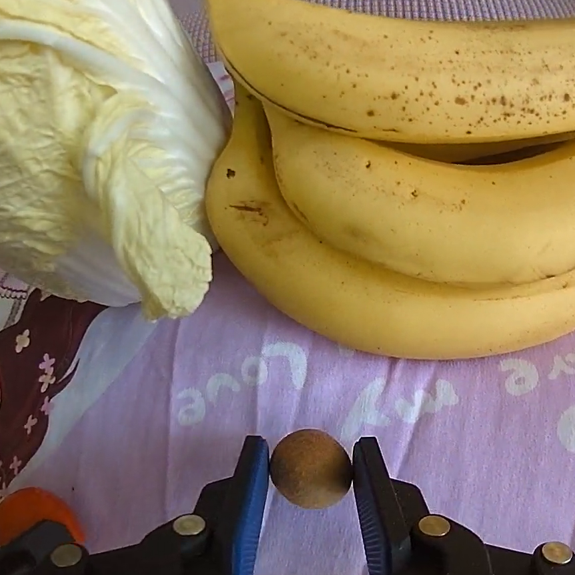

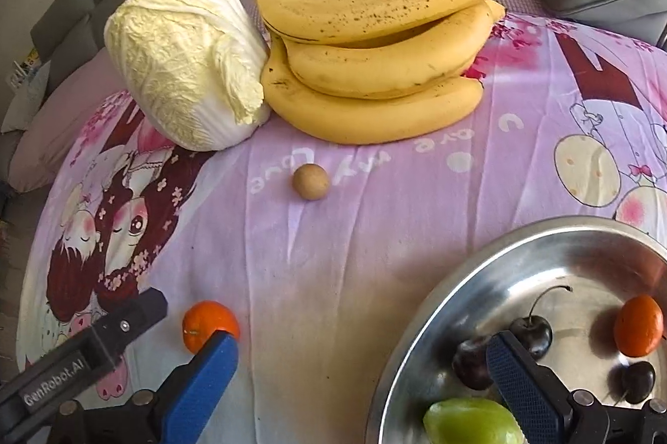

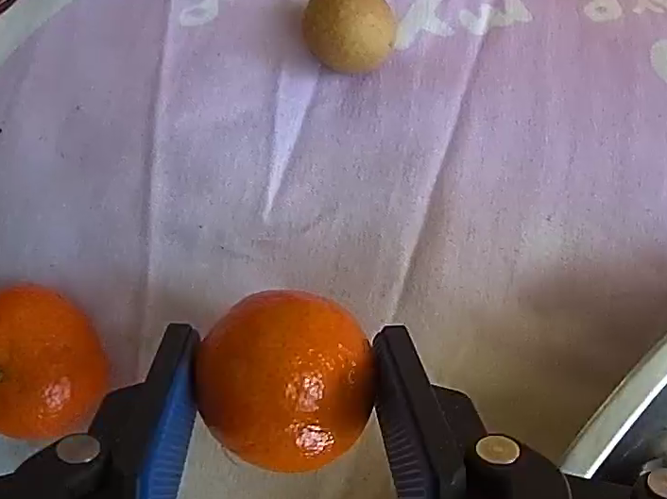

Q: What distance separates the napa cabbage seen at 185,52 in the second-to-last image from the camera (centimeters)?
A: 13.2 centimetres
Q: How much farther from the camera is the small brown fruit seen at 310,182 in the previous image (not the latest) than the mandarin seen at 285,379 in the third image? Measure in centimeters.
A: 9.8 centimetres
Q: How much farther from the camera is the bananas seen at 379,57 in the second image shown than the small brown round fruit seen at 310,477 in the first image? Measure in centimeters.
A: 5.7 centimetres
